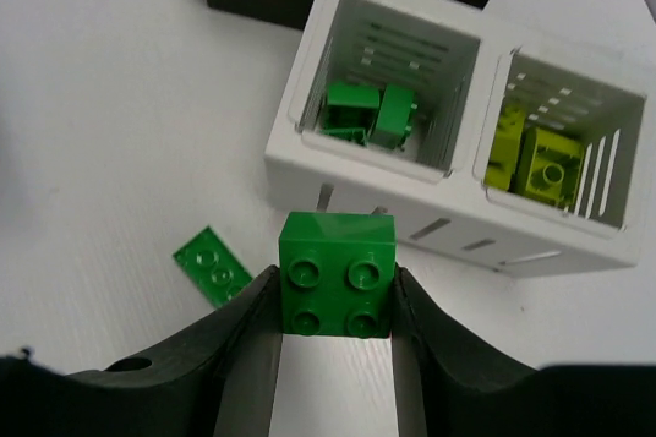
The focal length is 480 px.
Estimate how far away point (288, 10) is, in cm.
34.2
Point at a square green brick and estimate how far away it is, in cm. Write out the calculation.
Location: (337, 273)
Edge pixels: (334, 336), (339, 213)
Apparent span = √((339 − 334)² + (336 − 213)²) = 123 px
Real span ≈ 3.7 cm
Depth = focal length × real span ÷ apparent span = 480 × 3.7 ÷ 123 = 14.4 cm
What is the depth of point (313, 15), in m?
0.232
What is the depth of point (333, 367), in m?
0.334
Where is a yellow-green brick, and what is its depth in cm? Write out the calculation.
Location: (536, 163)
Edge pixels: (521, 160), (578, 175)
Apparent span = √((578 − 521)² + (175 − 160)²) = 59 px
Real span ≈ 3.5 cm
Depth = focal length × real span ÷ apparent span = 480 × 3.5 ÷ 59 = 28.5 cm
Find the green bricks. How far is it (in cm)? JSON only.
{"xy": [371, 110], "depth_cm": 30.1}
